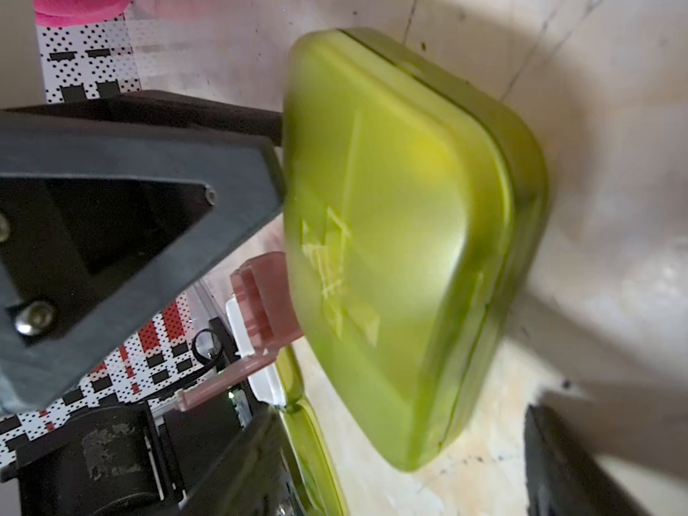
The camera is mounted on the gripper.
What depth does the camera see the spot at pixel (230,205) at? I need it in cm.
10.6 cm
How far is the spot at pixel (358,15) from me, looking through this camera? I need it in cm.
10.7 cm
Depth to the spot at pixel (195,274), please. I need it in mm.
112 mm
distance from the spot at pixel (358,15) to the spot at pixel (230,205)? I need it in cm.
5.5 cm
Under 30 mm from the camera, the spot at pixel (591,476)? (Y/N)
N
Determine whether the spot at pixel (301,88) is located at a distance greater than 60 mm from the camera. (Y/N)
Y
